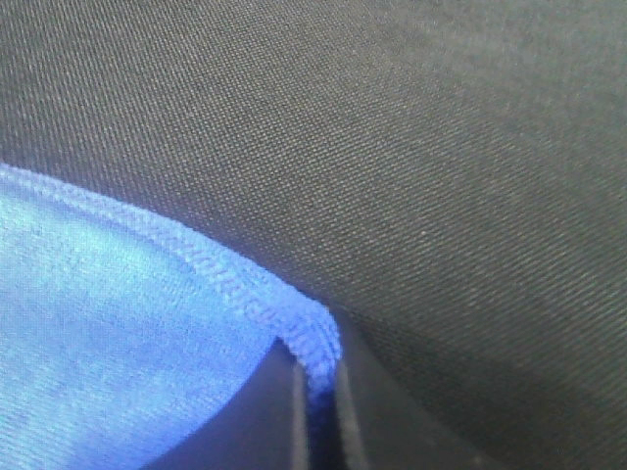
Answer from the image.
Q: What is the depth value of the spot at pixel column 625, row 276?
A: 0.153 m, roughly.
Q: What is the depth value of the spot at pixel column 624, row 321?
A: 0.146 m, roughly.
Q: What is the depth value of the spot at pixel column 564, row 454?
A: 0.127 m, roughly.
